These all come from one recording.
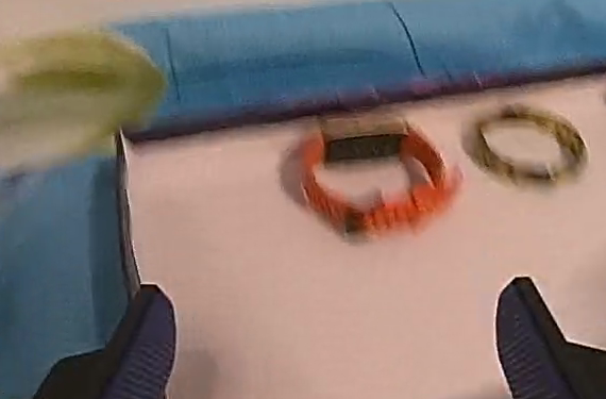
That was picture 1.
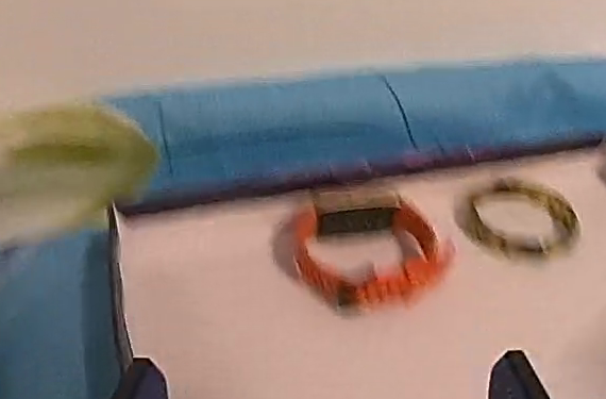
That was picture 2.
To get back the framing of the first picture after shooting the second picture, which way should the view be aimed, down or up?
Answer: down
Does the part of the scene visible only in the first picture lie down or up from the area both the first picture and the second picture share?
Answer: down
